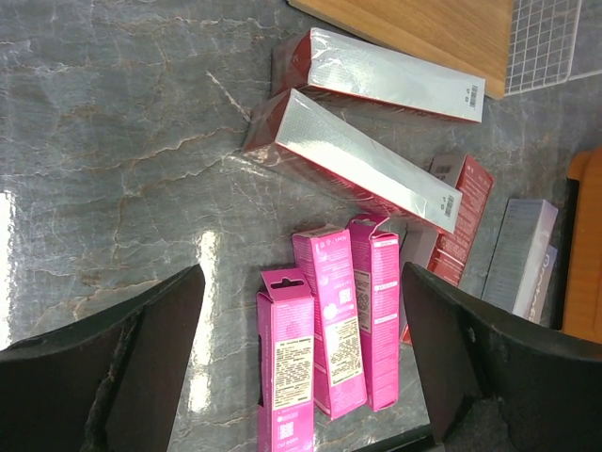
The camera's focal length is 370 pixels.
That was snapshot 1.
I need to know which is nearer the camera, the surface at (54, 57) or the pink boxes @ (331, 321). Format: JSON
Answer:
{"value": "surface at (54, 57)"}
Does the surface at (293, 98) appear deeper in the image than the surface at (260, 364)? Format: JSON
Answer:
{"value": false}
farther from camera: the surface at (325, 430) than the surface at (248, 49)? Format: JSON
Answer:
{"value": true}
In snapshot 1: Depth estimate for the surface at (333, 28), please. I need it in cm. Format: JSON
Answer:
{"value_cm": 31.3}
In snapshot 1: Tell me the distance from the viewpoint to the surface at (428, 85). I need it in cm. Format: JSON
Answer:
{"value_cm": 29.8}
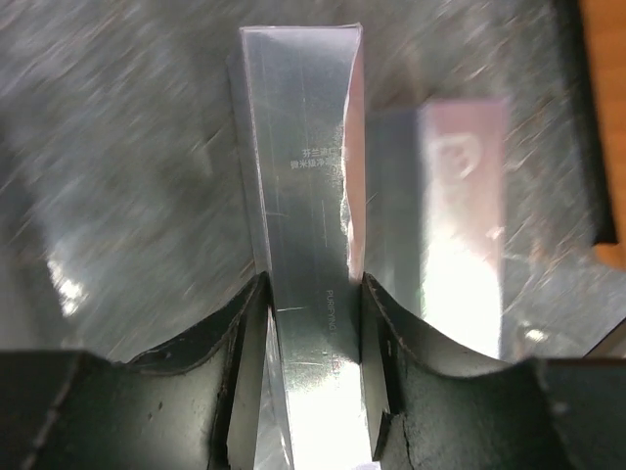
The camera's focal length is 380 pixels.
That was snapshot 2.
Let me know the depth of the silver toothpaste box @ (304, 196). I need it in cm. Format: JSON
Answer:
{"value_cm": 11.9}
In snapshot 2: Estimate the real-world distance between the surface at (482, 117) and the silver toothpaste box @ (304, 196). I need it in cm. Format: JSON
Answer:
{"value_cm": 8.4}
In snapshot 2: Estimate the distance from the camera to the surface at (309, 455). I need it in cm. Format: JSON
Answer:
{"value_cm": 14.8}
